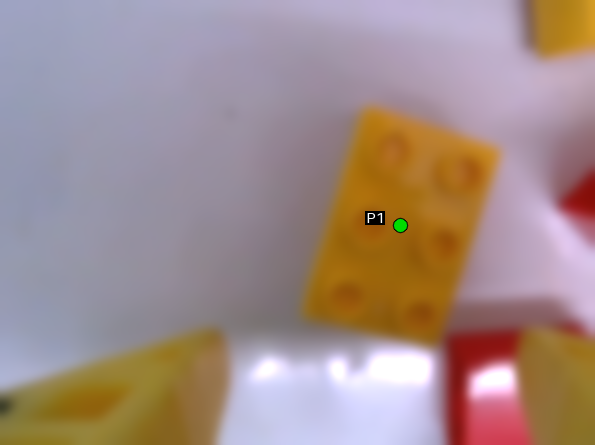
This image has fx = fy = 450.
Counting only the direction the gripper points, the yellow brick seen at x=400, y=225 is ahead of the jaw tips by 0.6 inches.
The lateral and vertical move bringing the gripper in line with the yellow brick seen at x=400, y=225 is 0.2 inches to the right and 0.9 inches up.
